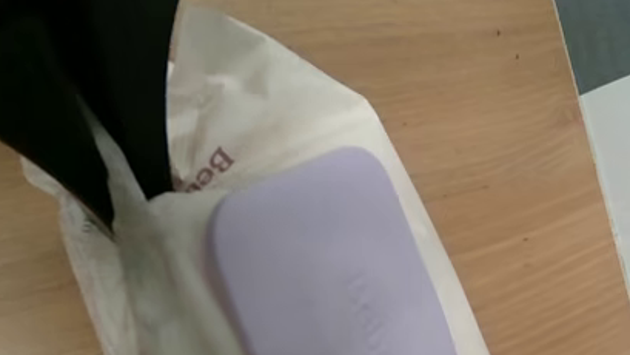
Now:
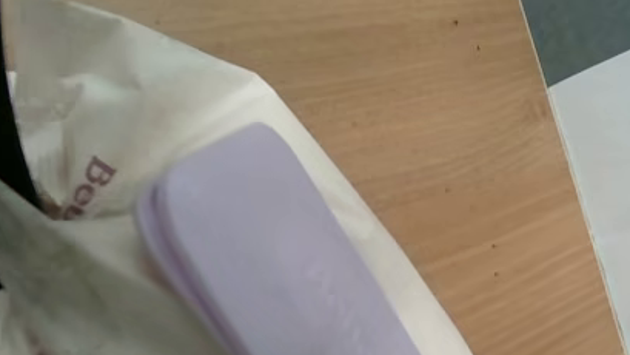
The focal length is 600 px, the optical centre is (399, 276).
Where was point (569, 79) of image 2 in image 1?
[599, 88]
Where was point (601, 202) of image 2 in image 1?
[625, 204]
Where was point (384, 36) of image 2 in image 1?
[433, 44]
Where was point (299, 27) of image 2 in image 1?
[359, 33]
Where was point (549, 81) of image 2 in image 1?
[581, 89]
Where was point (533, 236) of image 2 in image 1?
[561, 233]
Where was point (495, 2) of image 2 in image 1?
[534, 14]
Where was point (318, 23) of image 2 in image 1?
[375, 31]
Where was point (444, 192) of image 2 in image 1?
[482, 188]
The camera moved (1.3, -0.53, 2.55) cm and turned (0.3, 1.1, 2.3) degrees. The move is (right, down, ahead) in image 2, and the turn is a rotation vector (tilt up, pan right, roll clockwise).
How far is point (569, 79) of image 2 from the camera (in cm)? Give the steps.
Same point in image 1: (599, 88)
Lens distortion: small
With the camera's turn undone = (599, 88) rotated by (-0.3, -1.1, -2.3) degrees = (578, 85)
Parallax in x = 578 - 569 = 9 px, too small to triangulate
Depth ≈ 29.4 cm
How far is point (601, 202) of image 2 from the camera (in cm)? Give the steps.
Same point in image 1: (625, 204)
Lens distortion: small
With the camera's turn undone = (625, 204) rotated by (-0.3, -1.1, -2.3) degrees = (609, 199)
Parallax in x = 609 - 601 = 8 px, too small to triangulate
Depth ≈ 30.0 cm
